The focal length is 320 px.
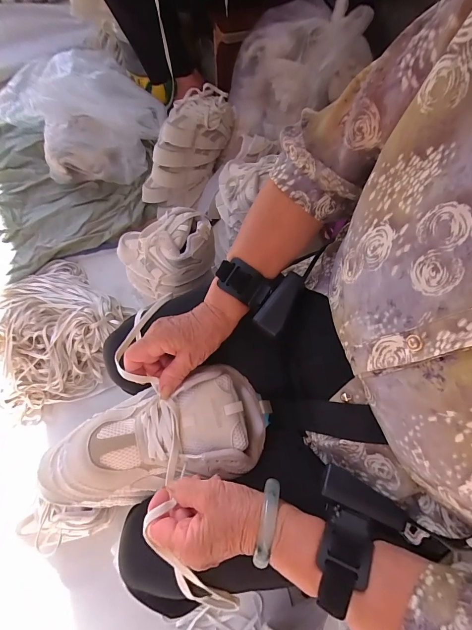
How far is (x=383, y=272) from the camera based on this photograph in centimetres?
22.5

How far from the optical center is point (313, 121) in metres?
0.292

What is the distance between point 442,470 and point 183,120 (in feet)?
2.696

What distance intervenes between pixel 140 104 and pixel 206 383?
924 millimetres

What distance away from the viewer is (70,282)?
86.5 centimetres

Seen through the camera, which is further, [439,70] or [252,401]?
[252,401]

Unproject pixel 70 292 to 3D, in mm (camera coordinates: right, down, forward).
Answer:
(-424, -58, 828)

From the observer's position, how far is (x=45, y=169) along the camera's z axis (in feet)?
3.358

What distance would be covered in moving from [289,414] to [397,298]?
0.221m

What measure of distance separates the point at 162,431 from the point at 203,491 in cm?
8.5

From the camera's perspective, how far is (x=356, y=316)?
0.802ft

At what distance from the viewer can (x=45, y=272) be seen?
890 millimetres

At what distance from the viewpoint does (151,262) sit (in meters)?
0.596

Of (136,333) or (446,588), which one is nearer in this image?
(446,588)

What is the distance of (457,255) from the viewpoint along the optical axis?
18.7 cm

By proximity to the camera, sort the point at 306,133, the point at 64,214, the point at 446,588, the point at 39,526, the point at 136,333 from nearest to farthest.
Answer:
the point at 446,588 → the point at 306,133 → the point at 136,333 → the point at 39,526 → the point at 64,214

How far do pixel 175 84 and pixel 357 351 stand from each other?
1212mm

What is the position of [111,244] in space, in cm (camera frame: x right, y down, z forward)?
(-36.9, -20.9, 96.3)

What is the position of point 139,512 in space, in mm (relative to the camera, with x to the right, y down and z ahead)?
(-114, 234, 383)

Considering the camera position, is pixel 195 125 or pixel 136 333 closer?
pixel 136 333

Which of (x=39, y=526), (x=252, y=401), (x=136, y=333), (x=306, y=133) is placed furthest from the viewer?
(x=39, y=526)

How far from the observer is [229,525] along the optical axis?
0.263m

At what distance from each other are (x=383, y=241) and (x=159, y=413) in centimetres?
27.9
